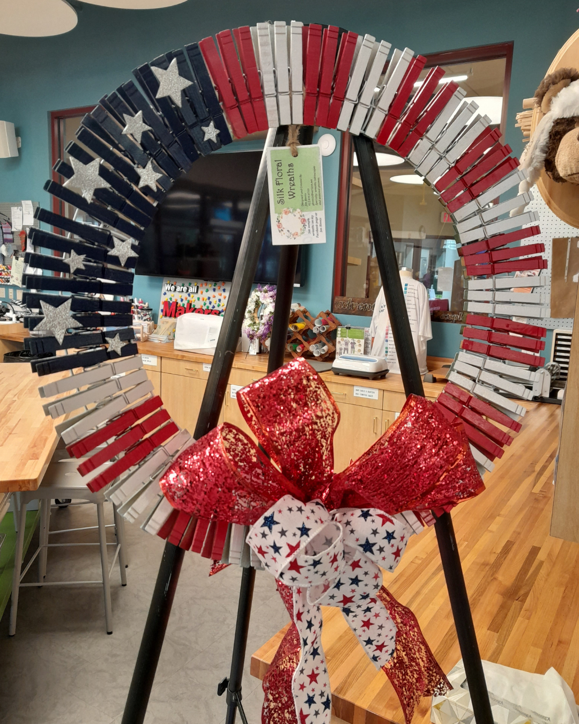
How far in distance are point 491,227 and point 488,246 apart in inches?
0.8

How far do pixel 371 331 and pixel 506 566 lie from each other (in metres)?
2.15

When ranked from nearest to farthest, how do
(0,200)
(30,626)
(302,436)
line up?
(302,436), (30,626), (0,200)

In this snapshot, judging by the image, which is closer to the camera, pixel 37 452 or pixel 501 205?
pixel 501 205

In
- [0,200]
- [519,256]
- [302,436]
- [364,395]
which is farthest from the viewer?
[0,200]

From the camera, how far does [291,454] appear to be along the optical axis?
525mm

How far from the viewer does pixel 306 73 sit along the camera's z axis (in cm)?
57

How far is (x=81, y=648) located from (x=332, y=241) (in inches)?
106

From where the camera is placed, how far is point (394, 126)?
23.6 inches

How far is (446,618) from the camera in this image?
1.08m

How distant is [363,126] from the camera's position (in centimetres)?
60

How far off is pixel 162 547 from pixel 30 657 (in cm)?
85

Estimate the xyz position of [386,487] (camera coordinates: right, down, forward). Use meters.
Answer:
(0.09, 0.12, 0.54)

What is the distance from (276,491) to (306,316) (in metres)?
3.13

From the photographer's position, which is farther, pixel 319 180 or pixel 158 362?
pixel 158 362

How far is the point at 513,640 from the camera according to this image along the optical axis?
41.5 inches

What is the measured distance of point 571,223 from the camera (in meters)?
0.91

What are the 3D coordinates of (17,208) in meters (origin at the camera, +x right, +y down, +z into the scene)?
(-2.61, -1.47, 5.26)

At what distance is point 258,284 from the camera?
3912 millimetres

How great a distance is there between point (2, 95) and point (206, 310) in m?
3.10

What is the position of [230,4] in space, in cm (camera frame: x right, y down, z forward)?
(-41, -248, 381)

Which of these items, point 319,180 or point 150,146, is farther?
point 319,180

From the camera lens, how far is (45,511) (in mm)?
2441
